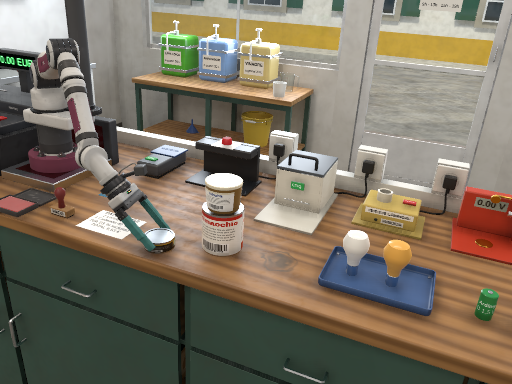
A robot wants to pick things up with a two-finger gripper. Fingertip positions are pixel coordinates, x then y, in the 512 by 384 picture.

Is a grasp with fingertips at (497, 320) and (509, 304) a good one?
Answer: No

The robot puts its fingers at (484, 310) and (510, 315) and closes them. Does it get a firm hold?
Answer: No

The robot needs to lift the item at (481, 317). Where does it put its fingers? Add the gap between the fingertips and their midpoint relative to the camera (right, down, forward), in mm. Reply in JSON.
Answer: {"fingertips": [[472, 299], [501, 310]], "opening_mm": 55, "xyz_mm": [470, 230, 914]}

